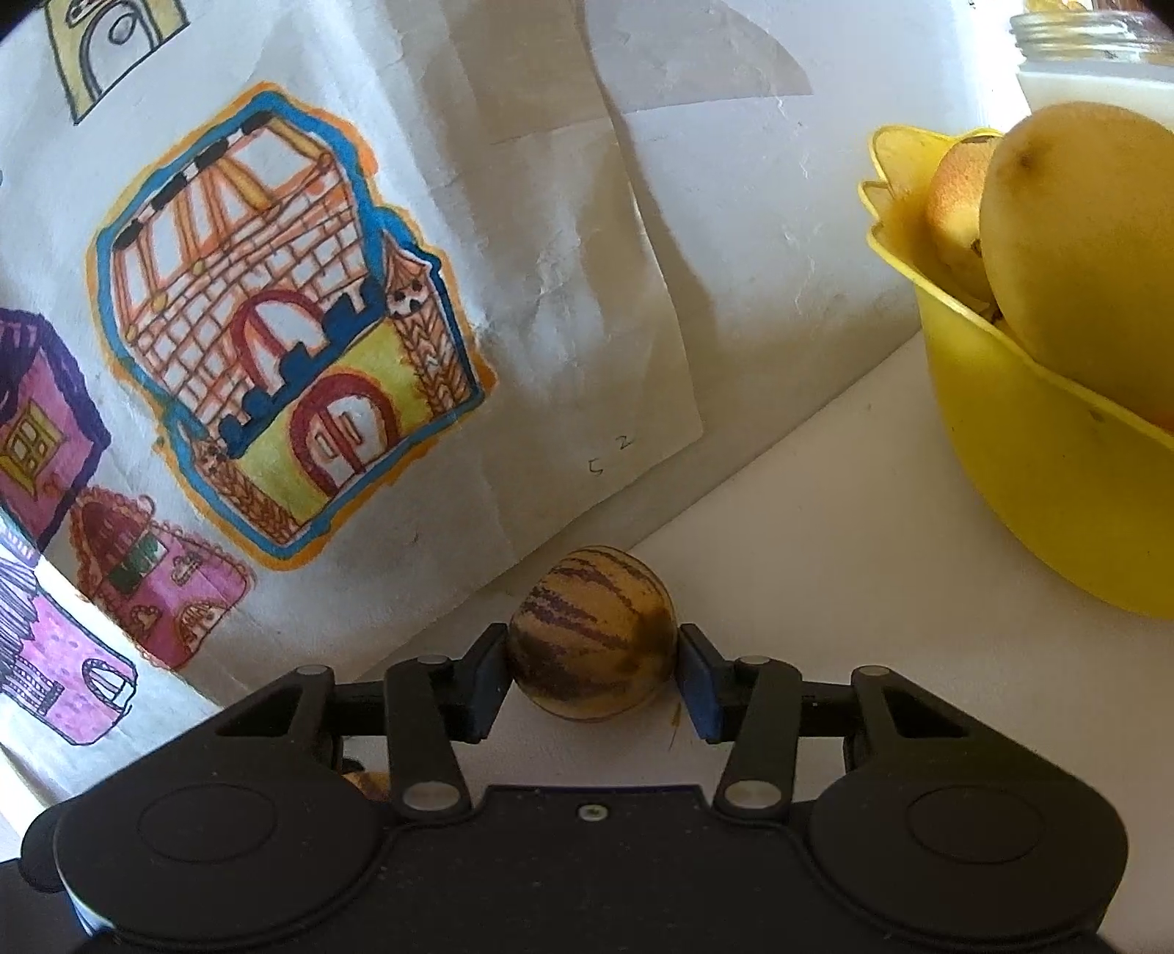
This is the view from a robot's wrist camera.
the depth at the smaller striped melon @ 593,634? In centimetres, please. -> Roughly 13.5cm
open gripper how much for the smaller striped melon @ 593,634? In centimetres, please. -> Roughly 4.6cm
